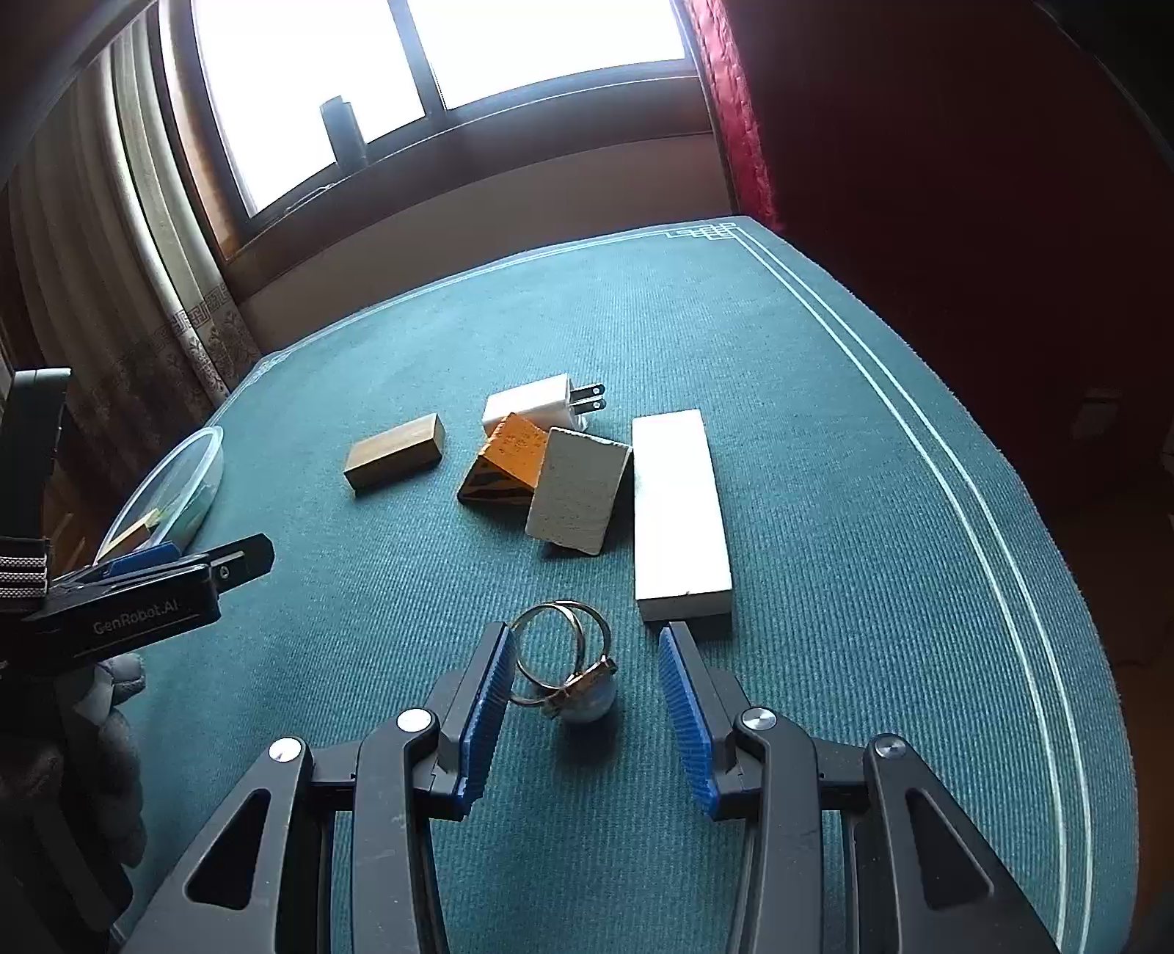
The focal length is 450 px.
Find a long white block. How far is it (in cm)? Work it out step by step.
Position in the image: (679, 507)
Edge pixels: (633, 519), (721, 512)
Size in the image = √((721 − 633)² + (519 − 512)²) = 88 px
Actual size ≈ 3.0 cm
Depth = focal length × actual size / size in the image = 450 × 3.0 / 88 = 15.3 cm
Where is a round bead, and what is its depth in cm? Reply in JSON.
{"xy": [582, 701], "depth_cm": 11.6}
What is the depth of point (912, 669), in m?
0.107
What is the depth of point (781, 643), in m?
0.127
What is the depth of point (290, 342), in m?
0.790
